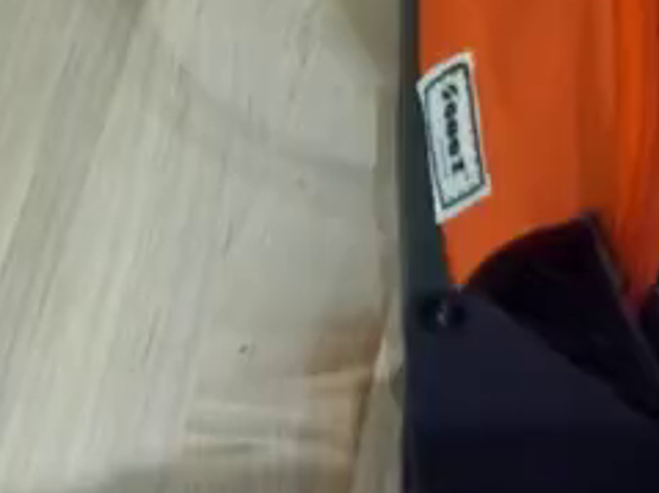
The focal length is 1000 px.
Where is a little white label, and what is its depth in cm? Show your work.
Pixel: (450, 84)
Edge pixels: (443, 64), (464, 209)
Span in pixels = √((464 - 443)² + (209 - 64)²) = 147 px
Physical span ≈ 3.4 cm
Depth = focal length · physical span / span in pixels = 1000 · 3.4 / 147 = 23.1 cm
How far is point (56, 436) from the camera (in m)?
0.26
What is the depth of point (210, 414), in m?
0.27
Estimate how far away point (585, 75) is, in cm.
20.5
